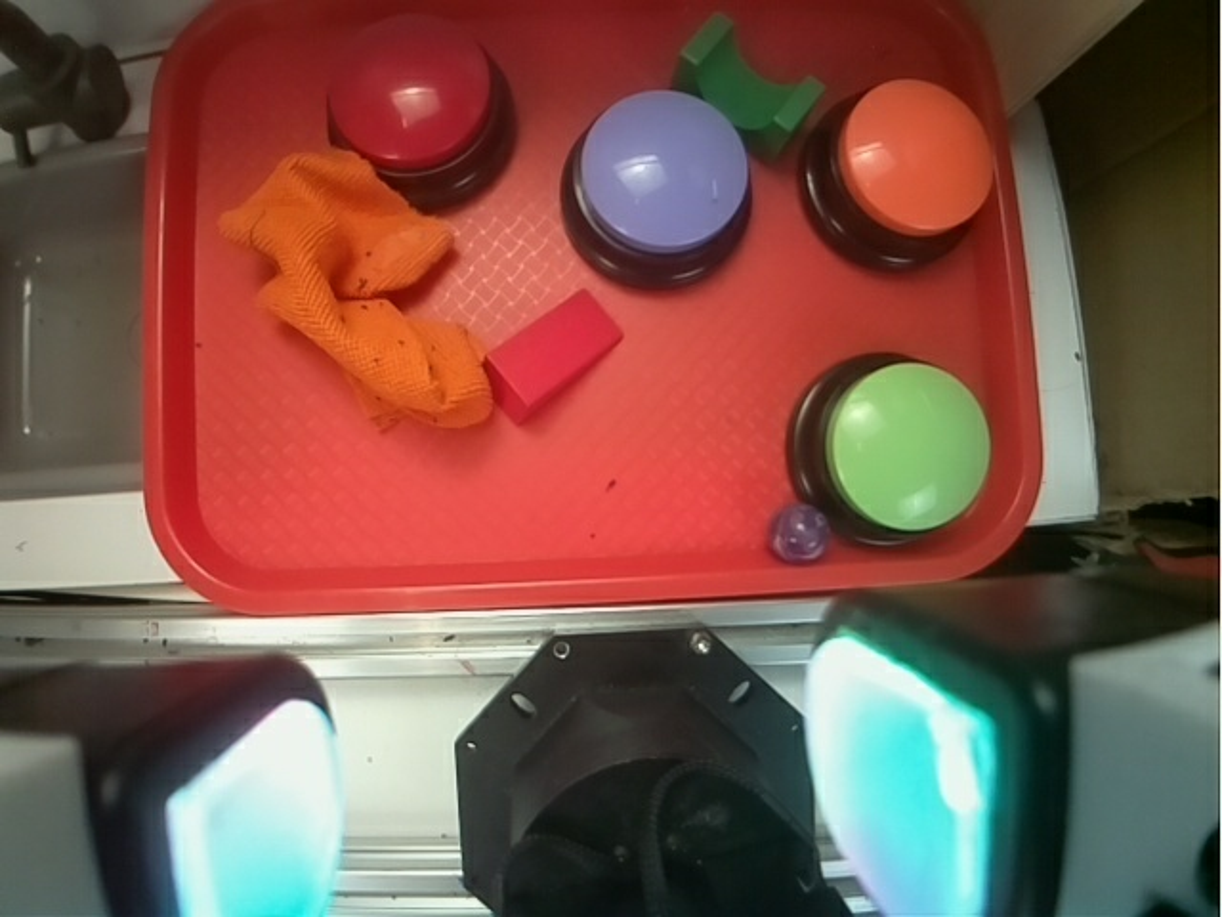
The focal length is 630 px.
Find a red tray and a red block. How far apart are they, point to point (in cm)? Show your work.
Red tray: pixel (231, 535), depth: about 28.1 cm
Red block: pixel (552, 354), depth: about 27.0 cm
Offset across the image: about 16.7 cm
Depth offset = 28.1 - 27.0 = 1.1 cm
Distance = sqrt(offset across the image^2 + depth offset^2) = sqrt(16.7^2 + 1.1^2) = 16.7 cm
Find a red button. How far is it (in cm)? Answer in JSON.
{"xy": [411, 98], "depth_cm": 25.4}
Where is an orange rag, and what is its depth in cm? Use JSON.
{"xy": [354, 285], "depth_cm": 26.3}
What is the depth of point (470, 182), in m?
0.277
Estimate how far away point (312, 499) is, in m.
0.283
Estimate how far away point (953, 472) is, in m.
0.257
